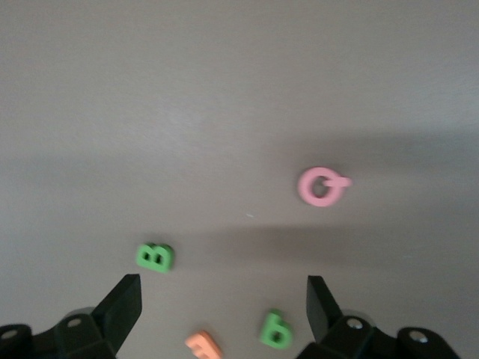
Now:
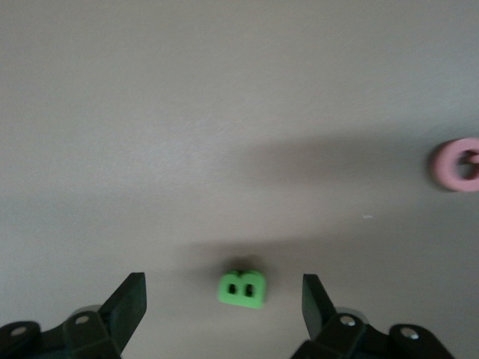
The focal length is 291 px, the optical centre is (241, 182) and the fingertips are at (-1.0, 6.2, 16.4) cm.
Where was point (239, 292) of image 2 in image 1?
[151, 259]
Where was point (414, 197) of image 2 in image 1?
[283, 204]
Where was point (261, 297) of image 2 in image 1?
[167, 265]
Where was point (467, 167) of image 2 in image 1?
[321, 188]
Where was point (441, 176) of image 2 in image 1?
[301, 192]
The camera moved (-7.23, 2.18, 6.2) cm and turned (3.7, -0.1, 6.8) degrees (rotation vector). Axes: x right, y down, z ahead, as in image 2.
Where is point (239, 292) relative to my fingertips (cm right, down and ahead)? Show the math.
In image 1: (151, 259)
Lens distortion: small
Corrected for the turn = (151, 259) rotated by (-3.7, 0.1, -6.8) degrees = (161, 290)
Shift in x = 161 - 239 = -78 px
Pixels from centre = 161 - 241 = -80 px
Depth = (focal length × move right - pixels from centre × move ahead) / shift = (291 × (-7.23) - (-80) × 6.2) / (-78) = (-2103.93 - (-496)) / (-78) = -1607.93 / (-78) = 20.6 cm
Right of the camera = (x - centre x) × depth / focal length = (239 - 241) × 20.6 / 291 = -0.1 cm
Down from the camera = (y - centre y) × depth / focal length = (292 - 182) × 20.6 / 291 = 7.8 cm
Offset = (right, down, depth) - fingertips = (-0.1, 7.8, 20.6) - (-1.0, 6.2, 16.4) = (0.9, 1.6, 4.2) cm
Between the fingers? no
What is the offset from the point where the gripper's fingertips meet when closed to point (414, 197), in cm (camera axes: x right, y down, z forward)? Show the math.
In image 1: (283, 204)
Lens distortion: small
Corrected for the turn = (283, 204) rotated by (-3.7, 0.1, -6.8) degrees = (287, 218)
Shift in x = 287 - 414 = -127 px
Pixels from centre = 287 - 241 = 46 px
Depth = (focal length × move right - pixels from centre × move ahead) / shift = (291 × (-7.23) - 46 × 6.2) / (-127) = (-2103.93 - 285.2) / (-127) = -2389.13 / (-127) = 18.8 cm
Right of the camera = (x - centre x) × depth / focal length = (414 - 241) × 18.8 / 291 = 11.2 cm
Down from the camera = (y - centre y) × depth / focal length = (197 - 182) × 18.8 / 291 = 1.0 cm
Offset = (right, down, depth) - fingertips = (11.2, 1.0, 18.8) - (-1.0, 6.2, 16.4) = (12.2, -5.2, 2.4) cm
Between the fingers? no
